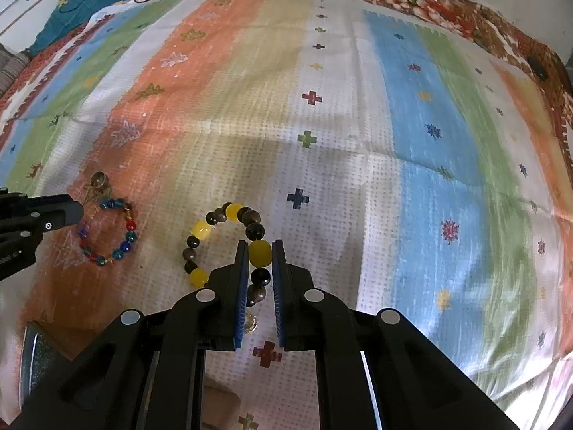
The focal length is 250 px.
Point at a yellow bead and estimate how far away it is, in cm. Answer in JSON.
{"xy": [259, 249], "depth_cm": 11.7}
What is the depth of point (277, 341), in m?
0.141
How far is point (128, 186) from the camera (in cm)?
20.2
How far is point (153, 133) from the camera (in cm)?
22.7
